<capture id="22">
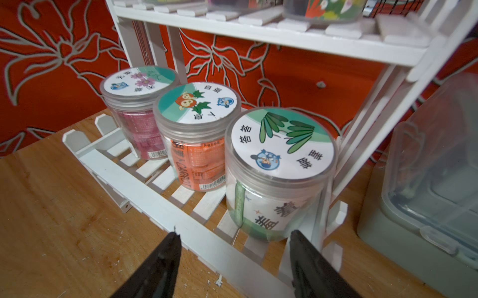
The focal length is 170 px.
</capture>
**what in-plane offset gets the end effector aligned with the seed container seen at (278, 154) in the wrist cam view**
right 3.0 cm and up 3.1 cm

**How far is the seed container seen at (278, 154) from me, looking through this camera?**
11.5 cm

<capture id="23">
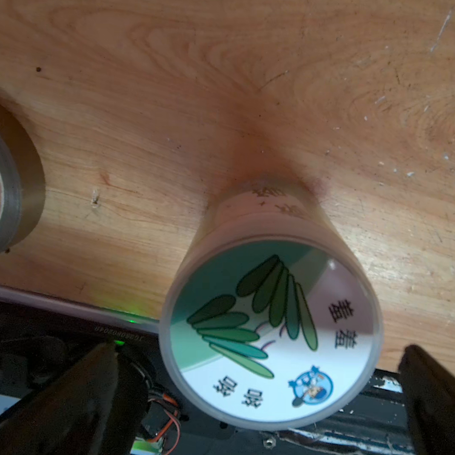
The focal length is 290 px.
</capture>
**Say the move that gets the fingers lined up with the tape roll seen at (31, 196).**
left 13.0 cm and up 1.3 cm

